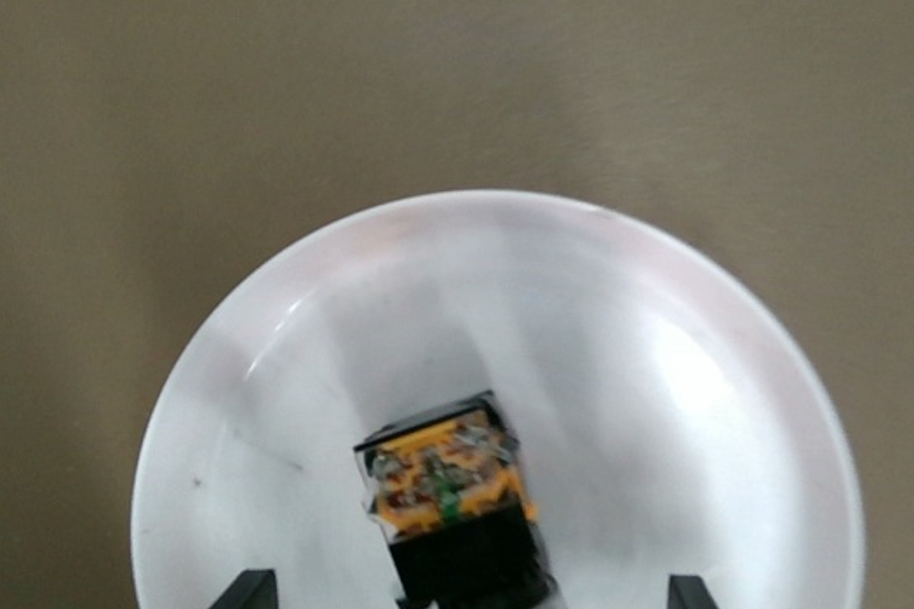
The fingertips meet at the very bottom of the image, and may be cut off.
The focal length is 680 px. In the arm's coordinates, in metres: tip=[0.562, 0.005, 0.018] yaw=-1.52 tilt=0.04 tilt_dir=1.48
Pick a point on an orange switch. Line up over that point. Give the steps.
Orange switch: at (458, 510)
Where the gripper would land: (478, 592)
Error right in the picture ≈ -0.004 m
Error up in the picture ≈ 0.022 m
Picture right, in the arm's axes = (cos(yaw), sin(yaw)) = (cos(-1.52), sin(-1.52)) = (0.051, -0.999)
Picture up, in the arm's axes = (-sin(yaw), cos(yaw)) = (0.999, 0.051)
Move = error right * picture right + error up * picture up = -0.004 * (0.051, -0.999) + 0.022 * (0.999, 0.051) = (0.022, 0.005) m
Target = tip + move = (0.562, 0.005) + (0.022, 0.005) = (0.584, 0.010) m
Distance to move = sqrt(0.022^2 + 0.005^2) = 0.023 m
Lined up already (within 0.02 m)? 0.023 >= 0.02, so no
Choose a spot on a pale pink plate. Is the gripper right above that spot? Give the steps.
Pale pink plate: at (693, 397)
Where the gripper would land: (478, 592)
Error right in the picture ≈ 0.055 m
Error up in the picture ≈ 0.044 m
Picture right, in the arm's axes = (cos(yaw), sin(yaw)) = (cos(-1.52), sin(-1.52)) = (0.051, -0.999)
Picture up, in the arm's axes = (-sin(yaw), cos(yaw)) = (0.999, 0.051)
Move = error right * picture right + error up * picture up = 0.055 * (0.051, -0.999) + 0.044 * (0.999, 0.051) = (0.047, -0.053) m
Target = tip + move = (0.562, 0.005) + (0.047, -0.053) = (0.609, -0.048) m
Distance to move = sqrt(0.047^2 + (-0.053)^2) = 0.071 m
Lined up (within 0.02 m)? 0.071 >= 0.02, so no
